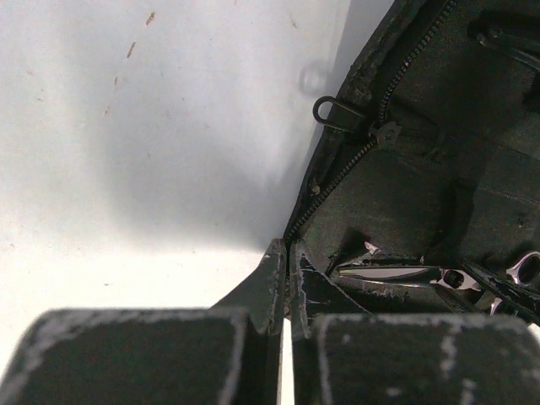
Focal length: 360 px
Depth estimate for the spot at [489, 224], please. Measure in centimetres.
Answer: roughly 18.9 centimetres
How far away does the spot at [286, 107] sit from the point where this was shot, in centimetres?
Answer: roughly 13.5 centimetres
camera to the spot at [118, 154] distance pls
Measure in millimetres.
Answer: roughly 120 millimetres
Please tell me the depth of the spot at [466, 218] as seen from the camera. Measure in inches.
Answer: roughly 7.1 inches
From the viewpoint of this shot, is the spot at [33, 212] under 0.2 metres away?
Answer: yep
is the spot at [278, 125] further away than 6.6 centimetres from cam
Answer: yep
